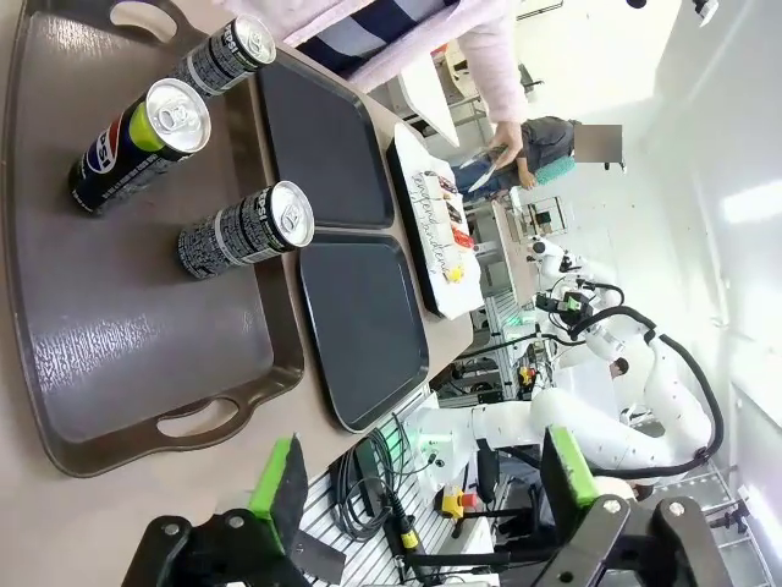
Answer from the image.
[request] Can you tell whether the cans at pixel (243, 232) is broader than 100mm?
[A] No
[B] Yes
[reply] A
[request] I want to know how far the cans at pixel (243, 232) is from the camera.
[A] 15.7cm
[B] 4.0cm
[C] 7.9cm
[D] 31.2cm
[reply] D
